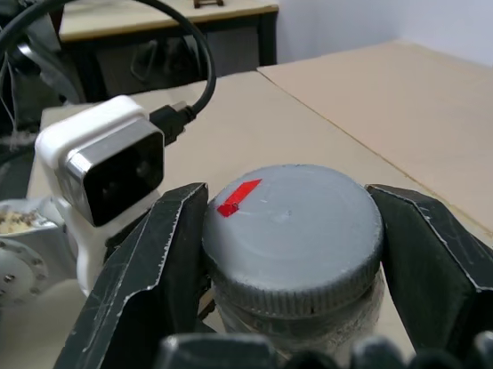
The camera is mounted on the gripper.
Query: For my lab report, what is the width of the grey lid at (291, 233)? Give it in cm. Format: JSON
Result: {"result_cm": 4}
